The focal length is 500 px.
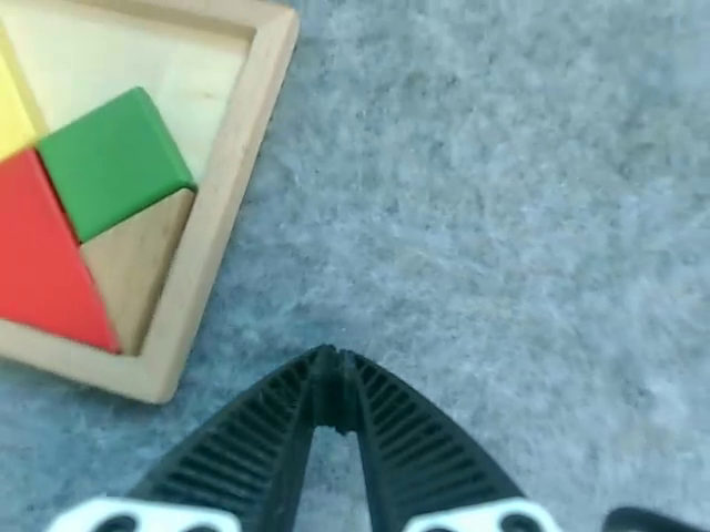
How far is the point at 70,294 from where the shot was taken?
13.7cm

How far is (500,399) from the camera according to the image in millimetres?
135

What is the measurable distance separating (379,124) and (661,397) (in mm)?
108

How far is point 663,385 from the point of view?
13.3 centimetres

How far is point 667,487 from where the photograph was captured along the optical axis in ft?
0.421

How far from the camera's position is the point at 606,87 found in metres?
0.148

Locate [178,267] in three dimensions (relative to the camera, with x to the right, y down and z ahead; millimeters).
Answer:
(-52, 0, 138)

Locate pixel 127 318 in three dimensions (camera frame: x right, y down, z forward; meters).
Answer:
(-0.065, 0.014, 0.136)

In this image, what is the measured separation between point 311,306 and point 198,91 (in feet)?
0.248

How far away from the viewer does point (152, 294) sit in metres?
0.137

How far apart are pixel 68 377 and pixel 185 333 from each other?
0.033 m

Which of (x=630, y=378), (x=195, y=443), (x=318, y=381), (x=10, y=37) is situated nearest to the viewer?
(x=195, y=443)

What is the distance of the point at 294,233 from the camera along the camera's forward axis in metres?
0.146

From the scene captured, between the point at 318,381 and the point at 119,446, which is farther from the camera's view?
the point at 119,446

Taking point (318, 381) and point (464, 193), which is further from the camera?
point (464, 193)

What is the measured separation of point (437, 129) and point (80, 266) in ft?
0.355

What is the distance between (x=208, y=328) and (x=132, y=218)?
1.46 inches

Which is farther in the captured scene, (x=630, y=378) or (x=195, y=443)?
(x=630, y=378)

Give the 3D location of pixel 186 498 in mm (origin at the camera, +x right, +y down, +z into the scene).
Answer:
(-28, 36, 79)

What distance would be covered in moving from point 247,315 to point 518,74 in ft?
0.350

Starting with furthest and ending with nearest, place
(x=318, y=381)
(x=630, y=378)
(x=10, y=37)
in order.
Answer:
(x=10, y=37) > (x=630, y=378) > (x=318, y=381)

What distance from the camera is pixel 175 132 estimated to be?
15.3cm

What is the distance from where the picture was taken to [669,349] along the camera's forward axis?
5.28 inches
